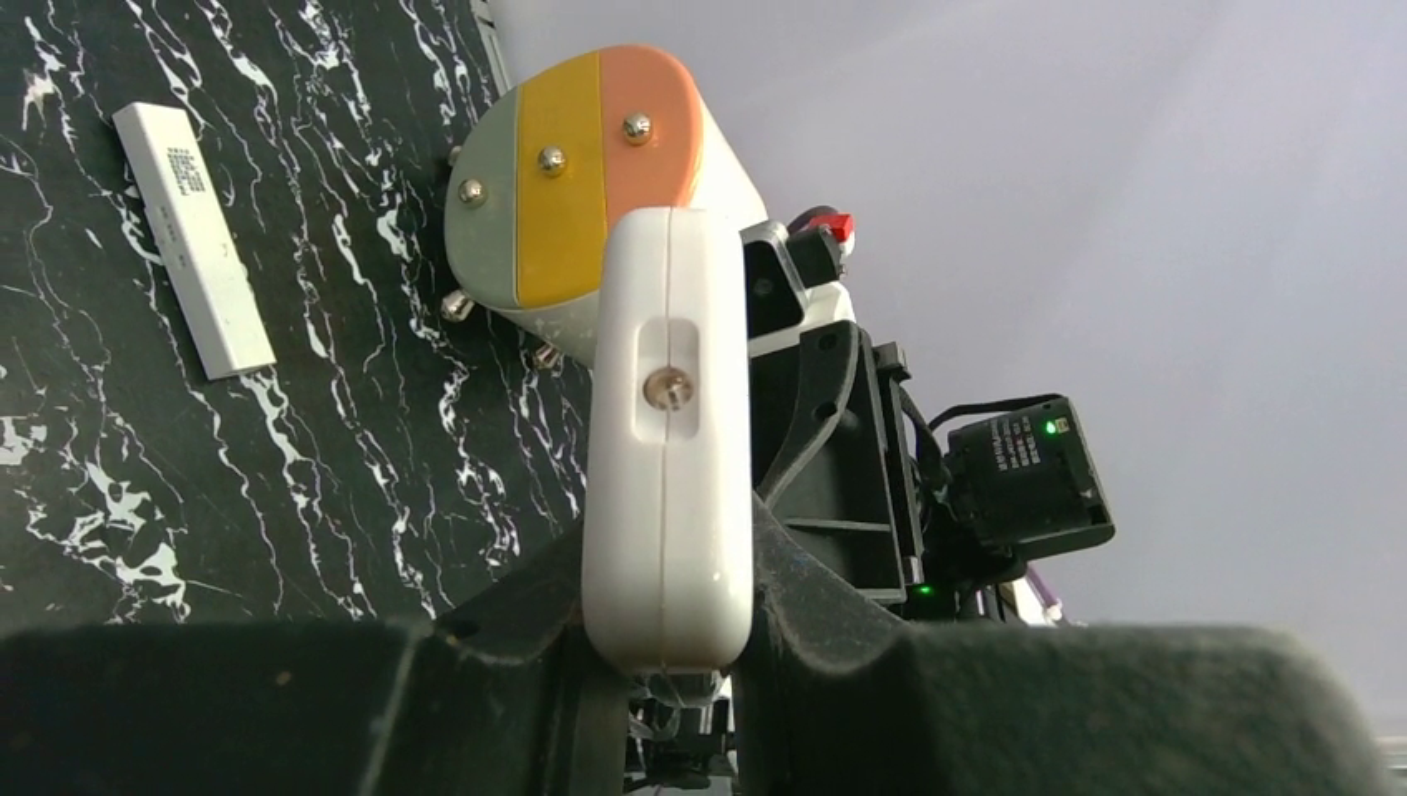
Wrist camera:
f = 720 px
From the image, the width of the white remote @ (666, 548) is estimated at 1.8 cm.
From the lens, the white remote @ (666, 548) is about 7.3 cm away.
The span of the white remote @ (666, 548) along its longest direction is 5.5 cm.
